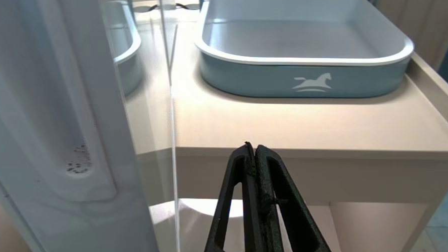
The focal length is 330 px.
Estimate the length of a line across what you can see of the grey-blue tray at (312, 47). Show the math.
Physical size ≈ 32.8 cm
Edges: (196, 46), (414, 48)
Size in the image = sqrt((414 - 196)^2 + (48 - 46)^2) = 218 px
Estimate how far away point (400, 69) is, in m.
0.480
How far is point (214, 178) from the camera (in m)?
0.434
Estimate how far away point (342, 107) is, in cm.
47.1
